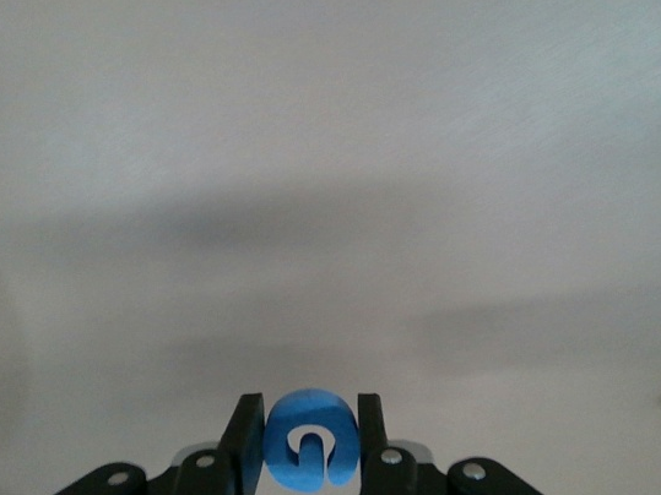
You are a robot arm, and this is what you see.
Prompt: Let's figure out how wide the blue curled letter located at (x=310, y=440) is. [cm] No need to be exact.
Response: 3 cm

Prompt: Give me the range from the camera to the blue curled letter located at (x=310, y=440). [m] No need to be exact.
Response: 0.14 m

